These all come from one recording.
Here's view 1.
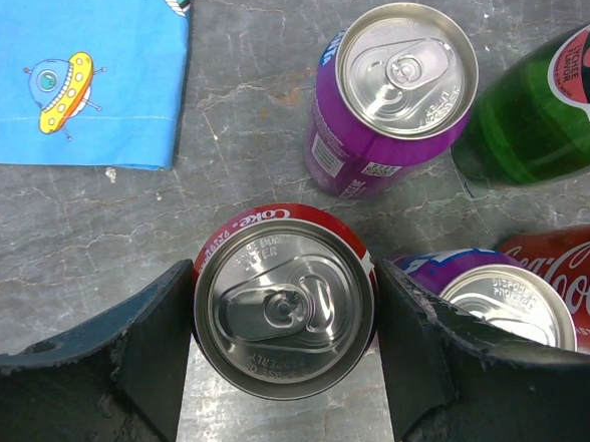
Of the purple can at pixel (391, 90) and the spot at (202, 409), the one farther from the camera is the spot at (202, 409).
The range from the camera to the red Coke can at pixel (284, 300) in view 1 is 4.6 inches.
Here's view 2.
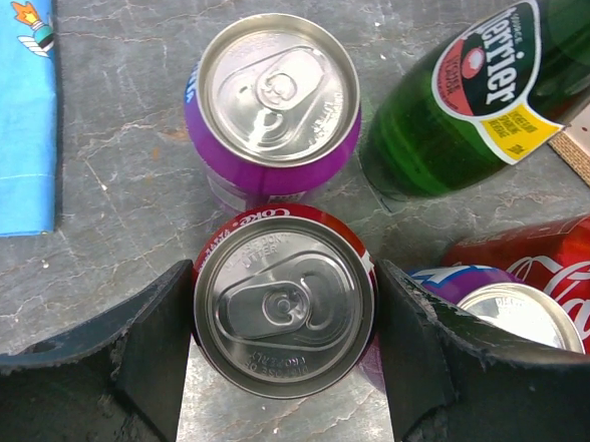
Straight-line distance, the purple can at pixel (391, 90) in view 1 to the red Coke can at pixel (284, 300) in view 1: 3.4 inches.
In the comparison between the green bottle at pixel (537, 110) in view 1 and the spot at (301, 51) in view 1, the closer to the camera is the green bottle at pixel (537, 110) in view 1.
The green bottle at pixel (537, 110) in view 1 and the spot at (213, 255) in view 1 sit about 6.1 inches from each other.
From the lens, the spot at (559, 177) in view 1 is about 7.8 inches away.
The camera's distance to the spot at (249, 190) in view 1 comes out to 9.9 inches.
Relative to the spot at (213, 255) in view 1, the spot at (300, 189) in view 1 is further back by 5.3 inches.
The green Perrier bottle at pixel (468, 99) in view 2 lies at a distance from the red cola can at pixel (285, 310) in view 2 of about 3.9 inches.
